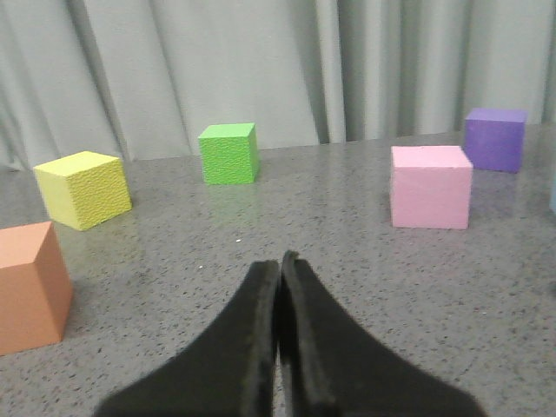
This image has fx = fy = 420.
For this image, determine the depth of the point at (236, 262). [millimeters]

354 mm

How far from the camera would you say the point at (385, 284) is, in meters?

0.312 m

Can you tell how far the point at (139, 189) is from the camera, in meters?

0.527 m

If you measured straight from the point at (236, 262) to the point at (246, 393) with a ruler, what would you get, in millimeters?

298 mm

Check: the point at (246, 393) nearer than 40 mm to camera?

no

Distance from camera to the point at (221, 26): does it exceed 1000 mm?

no

